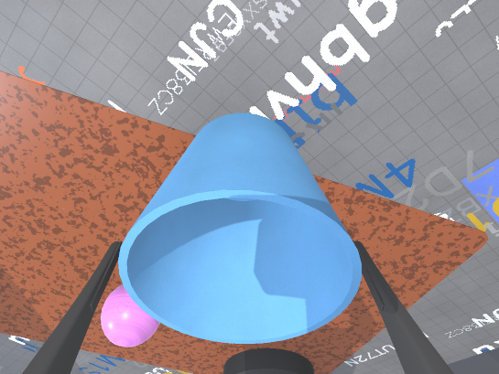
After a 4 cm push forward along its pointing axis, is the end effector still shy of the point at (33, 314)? yes
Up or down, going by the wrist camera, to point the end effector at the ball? down
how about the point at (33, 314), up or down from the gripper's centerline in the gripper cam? down
